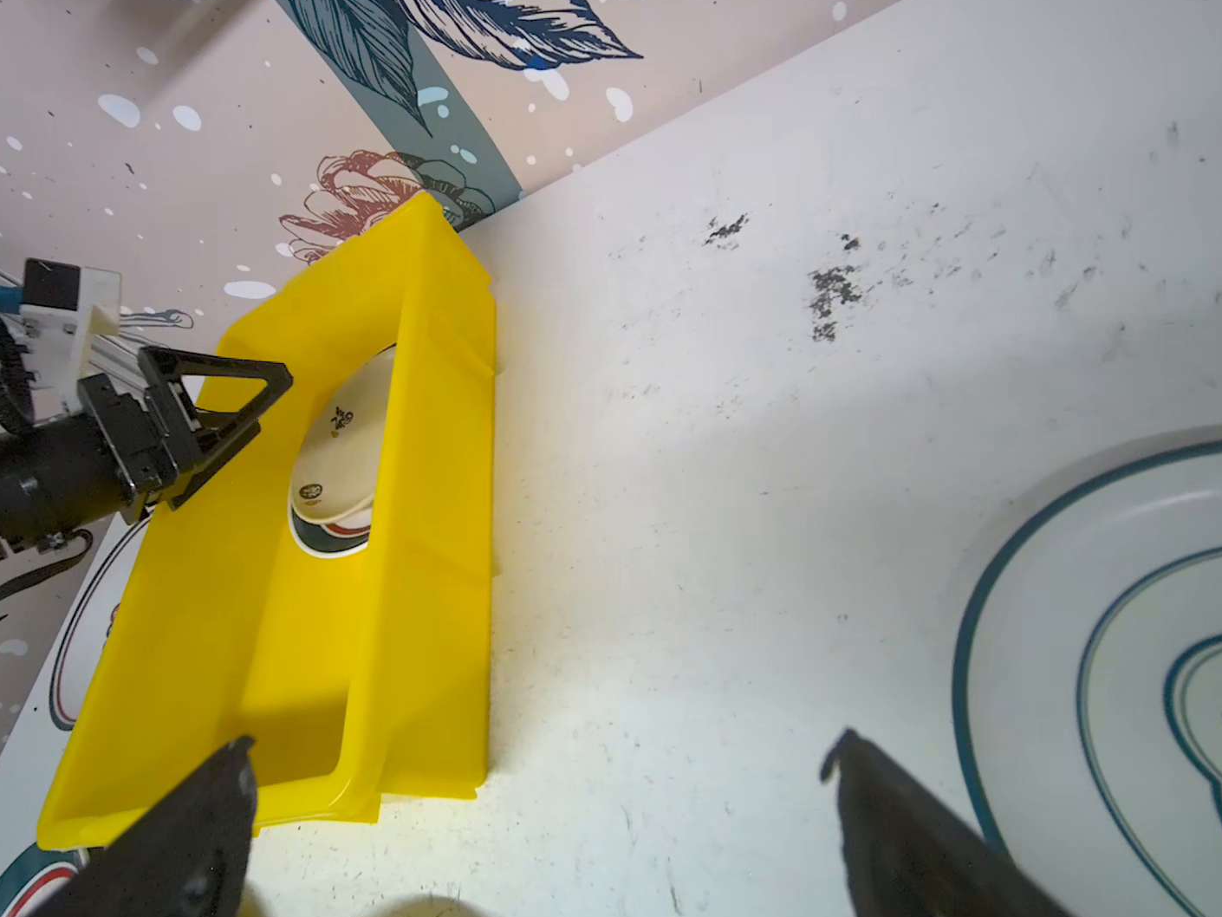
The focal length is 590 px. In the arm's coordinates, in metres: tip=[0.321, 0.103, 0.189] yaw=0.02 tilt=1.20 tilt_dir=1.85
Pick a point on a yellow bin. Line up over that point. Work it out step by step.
Yellow bin: at (328, 655)
Going straight down, the gripper lands at: (804, 846)
Error right in the image ≈ -0.275 m
Error up in the image ≈ 0.112 m
Image right, in the arm's axes = (cos(yaw), sin(yaw)) = (cos(0.02), sin(0.02)) = (1.000, 0.020)
Image up, in the arm's axes = (-sin(yaw), cos(yaw)) = (-0.020, 1.000)
Move = error right × image right + error up × image up = -0.275 × (1.000, 0.020) + 0.112 × (-0.020, 1.000) = (-0.277, 0.106) m
New position = tip + move = (0.321, 0.103) + (-0.277, 0.106) = (0.044, 0.209) m
Length of the move = √((-0.277)² + 0.106²) = 0.297 m
Lined up already (within 0.02 m)? 0.297 ≥ 0.02, so no
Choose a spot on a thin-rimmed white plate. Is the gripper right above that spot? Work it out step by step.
Thin-rimmed white plate: at (1171, 645)
Going straight down, the gripper lands at: (804, 846)
Error right in the image ≈ 0.126 m
Error up in the image ≈ 0.043 m
Image right, in the arm's axes = (cos(yaw), sin(yaw)) = (cos(0.02), sin(0.02)) = (1.000, 0.020)
Image up, in the arm's axes = (-sin(yaw), cos(yaw)) = (-0.020, 1.000)
Move = error right × image right + error up × image up = 0.126 × (1.000, 0.020) + 0.043 × (-0.020, 1.000) = (0.125, 0.046) m
New position = tip + move = (0.321, 0.103) + (0.125, 0.046) = (0.446, 0.149) m
Length of the move = √(0.125² + 0.046²) = 0.133 m
Lined up (within 0.02 m)? 0.133 ≥ 0.02, so no
